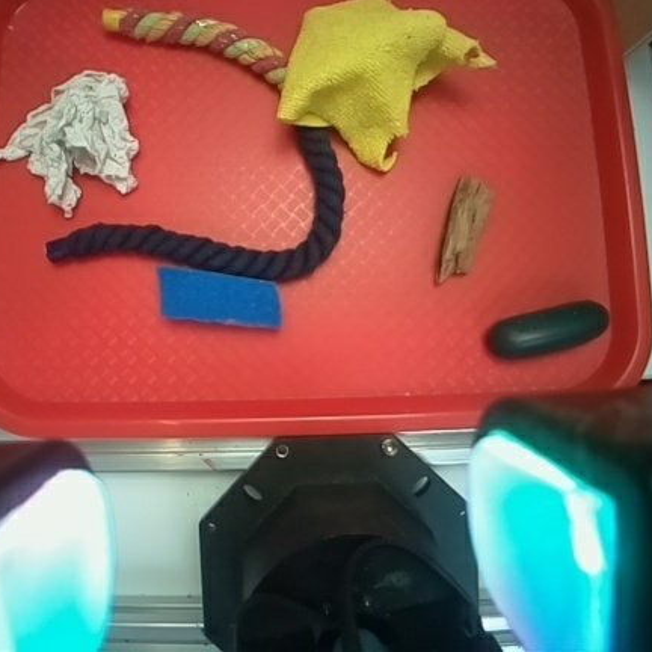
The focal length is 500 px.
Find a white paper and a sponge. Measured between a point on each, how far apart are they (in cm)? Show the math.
White paper: at (76, 136), depth ≈ 28.1 cm
Sponge: at (221, 299), depth ≈ 28.7 cm
Difference in the image plane ≈ 12.5 cm
Depth difference = 28.7 - 28.1 = 0.6 cm
Total distance = sqrt(difference in the image plane^2 + depth difference^2) = sqrt(12.5^2 + 0.6^2) = 12.5 cm
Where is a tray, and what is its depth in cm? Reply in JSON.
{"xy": [290, 381], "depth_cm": 29.7}
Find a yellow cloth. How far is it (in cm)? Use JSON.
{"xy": [373, 73], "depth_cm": 26.4}
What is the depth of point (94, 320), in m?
0.29
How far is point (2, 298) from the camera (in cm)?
29.4
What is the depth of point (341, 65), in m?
0.26
